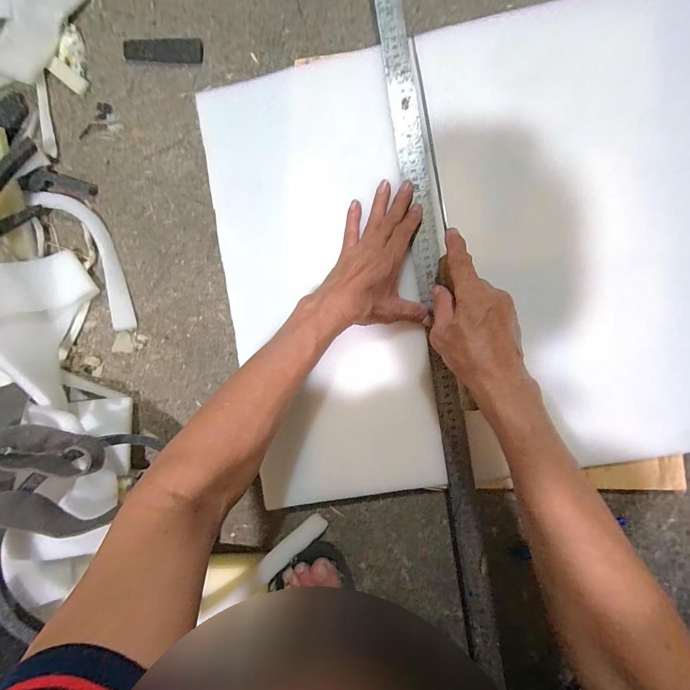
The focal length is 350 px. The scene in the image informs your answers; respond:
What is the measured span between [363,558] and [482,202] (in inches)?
18.40

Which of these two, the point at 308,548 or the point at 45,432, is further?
the point at 308,548

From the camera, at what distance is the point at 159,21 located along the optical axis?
18.05 inches

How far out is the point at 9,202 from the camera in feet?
1.45

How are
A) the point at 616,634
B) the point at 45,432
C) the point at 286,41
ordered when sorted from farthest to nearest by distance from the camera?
1. the point at 286,41
2. the point at 45,432
3. the point at 616,634

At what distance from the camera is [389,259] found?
1.217ft

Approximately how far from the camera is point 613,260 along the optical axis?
397 millimetres

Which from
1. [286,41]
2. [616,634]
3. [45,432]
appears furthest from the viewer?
[286,41]

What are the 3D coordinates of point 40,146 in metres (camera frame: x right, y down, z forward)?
(-0.398, -0.259, 0.464)

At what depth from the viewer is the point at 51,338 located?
1.484 ft

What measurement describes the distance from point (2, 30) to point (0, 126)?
0.14 meters

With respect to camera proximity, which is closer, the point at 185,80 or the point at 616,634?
the point at 616,634

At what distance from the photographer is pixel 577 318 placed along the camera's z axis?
0.41 m

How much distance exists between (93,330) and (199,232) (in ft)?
0.65

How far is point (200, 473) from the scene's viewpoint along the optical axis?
26.4cm

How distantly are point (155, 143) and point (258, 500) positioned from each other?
48.3cm

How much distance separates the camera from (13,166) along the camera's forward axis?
0.44m

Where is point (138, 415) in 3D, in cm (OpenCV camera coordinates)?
(-28.0, 9.6, 47.9)

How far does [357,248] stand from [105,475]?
395 mm

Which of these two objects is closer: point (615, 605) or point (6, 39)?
point (615, 605)

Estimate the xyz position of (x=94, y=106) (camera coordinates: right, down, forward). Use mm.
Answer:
(-332, -315, 470)

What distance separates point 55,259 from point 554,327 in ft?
2.01

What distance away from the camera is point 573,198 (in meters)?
0.39
